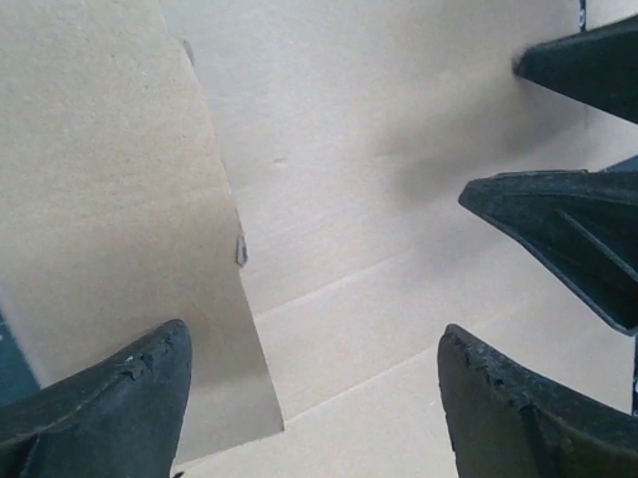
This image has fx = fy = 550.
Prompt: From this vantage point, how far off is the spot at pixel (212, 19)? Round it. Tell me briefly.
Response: Relative to the camera, the spot at pixel (212, 19) sits at a depth of 19 centimeters.

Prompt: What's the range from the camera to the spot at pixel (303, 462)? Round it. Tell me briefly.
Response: The camera sees the spot at pixel (303, 462) at a depth of 27 centimeters.

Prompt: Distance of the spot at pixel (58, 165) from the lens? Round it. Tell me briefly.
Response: In camera coordinates, the spot at pixel (58, 165) has a depth of 13 centimeters.

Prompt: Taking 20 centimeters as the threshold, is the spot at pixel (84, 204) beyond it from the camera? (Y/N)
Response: N.

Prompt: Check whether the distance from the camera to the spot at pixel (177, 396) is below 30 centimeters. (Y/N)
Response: Y.

